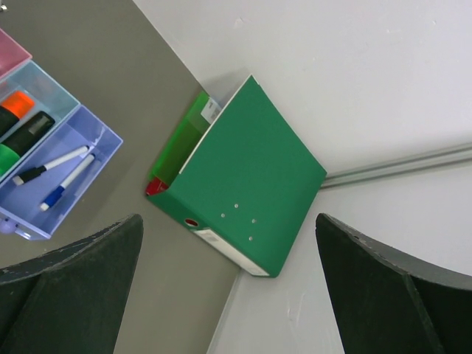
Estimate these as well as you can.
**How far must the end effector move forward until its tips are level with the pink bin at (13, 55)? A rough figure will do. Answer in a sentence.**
That'd be 11 inches.

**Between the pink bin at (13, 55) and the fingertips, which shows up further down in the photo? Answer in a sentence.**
The fingertips are further down in the photo.

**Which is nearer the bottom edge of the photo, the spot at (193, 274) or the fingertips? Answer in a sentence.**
The spot at (193, 274) is closer to the bottom edge than the fingertips.

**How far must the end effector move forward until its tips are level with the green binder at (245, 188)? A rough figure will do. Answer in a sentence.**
That'd be 10 inches.

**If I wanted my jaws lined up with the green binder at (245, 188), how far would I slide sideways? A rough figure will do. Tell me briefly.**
1 inch to the right, more or less.

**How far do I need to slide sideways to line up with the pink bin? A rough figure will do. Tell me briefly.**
Maybe 11 inches to the left.

